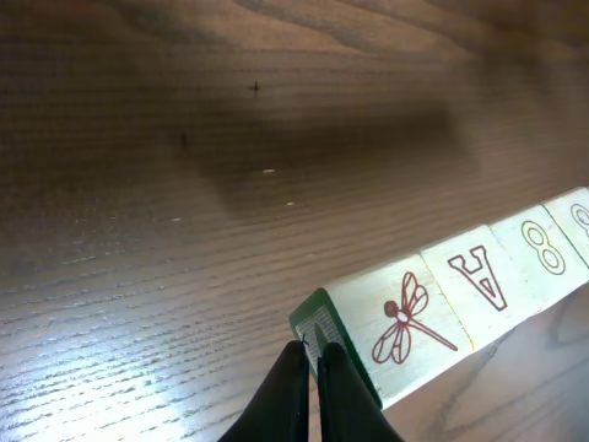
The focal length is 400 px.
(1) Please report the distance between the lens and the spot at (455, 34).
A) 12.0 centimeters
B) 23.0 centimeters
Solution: B)
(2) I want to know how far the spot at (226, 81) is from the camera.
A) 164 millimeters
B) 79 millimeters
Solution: A)
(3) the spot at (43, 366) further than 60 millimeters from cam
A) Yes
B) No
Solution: A)
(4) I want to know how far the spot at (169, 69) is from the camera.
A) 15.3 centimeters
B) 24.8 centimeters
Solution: A)
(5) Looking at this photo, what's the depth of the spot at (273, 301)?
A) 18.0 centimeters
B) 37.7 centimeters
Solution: A)
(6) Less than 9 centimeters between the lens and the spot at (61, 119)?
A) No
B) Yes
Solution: A)
